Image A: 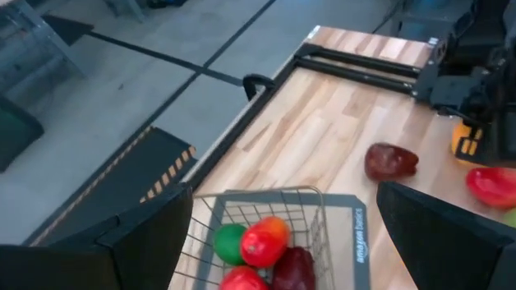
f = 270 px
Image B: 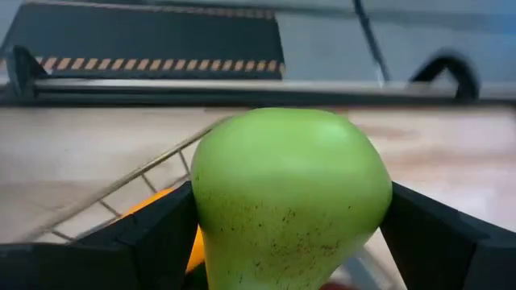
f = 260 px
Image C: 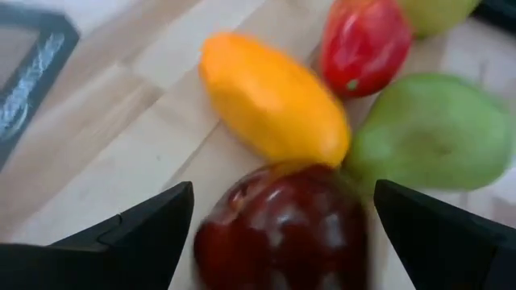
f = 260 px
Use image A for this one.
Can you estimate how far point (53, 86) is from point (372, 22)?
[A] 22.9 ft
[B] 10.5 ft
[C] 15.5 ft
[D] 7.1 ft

B

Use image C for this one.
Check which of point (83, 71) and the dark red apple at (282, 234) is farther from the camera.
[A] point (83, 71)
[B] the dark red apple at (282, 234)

A

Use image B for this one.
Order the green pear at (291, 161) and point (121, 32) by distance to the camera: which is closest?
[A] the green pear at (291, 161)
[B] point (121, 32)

A

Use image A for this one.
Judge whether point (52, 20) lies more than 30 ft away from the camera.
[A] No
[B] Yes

A

